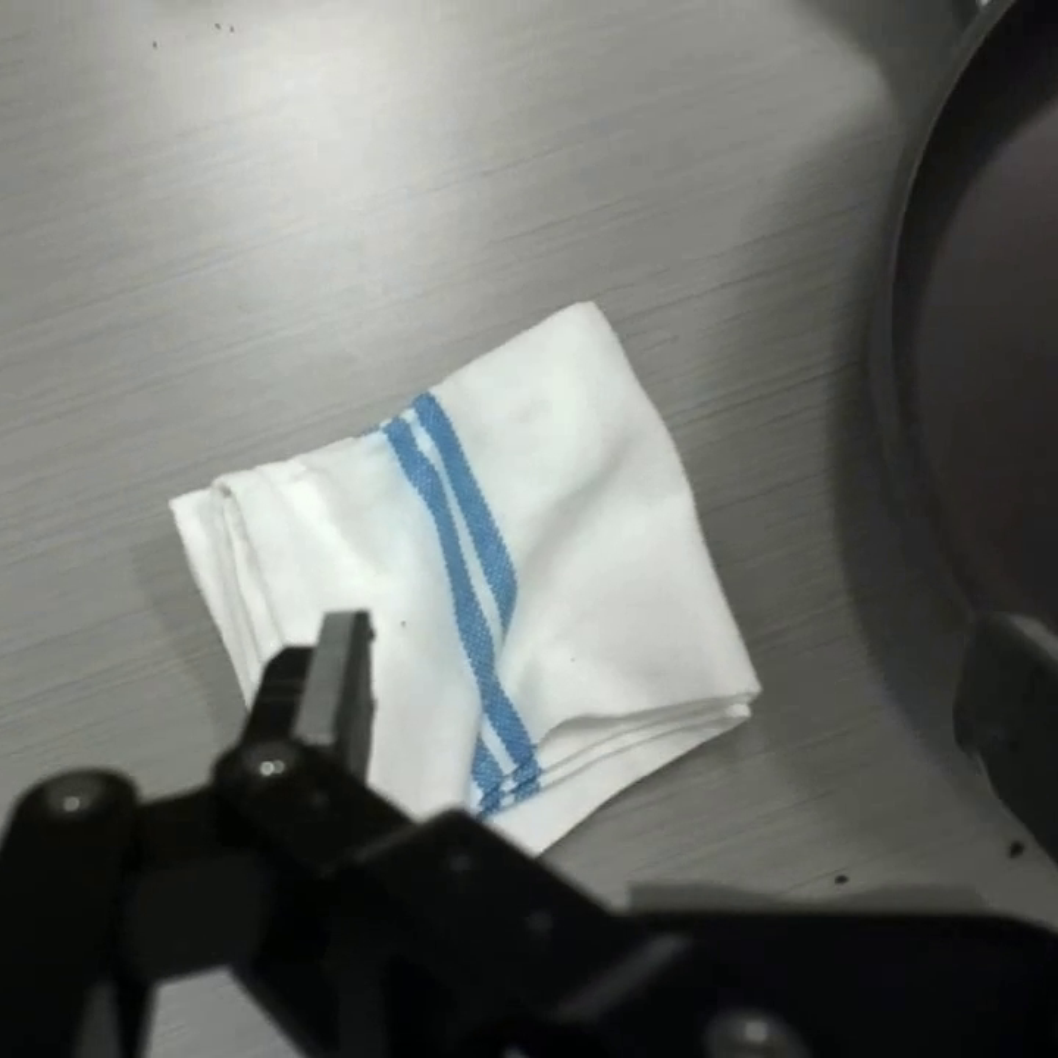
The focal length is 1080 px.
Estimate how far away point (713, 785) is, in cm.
38.6
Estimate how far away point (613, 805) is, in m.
0.385
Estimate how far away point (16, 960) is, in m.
0.086
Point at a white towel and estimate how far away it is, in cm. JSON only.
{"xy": [494, 523], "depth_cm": 37.8}
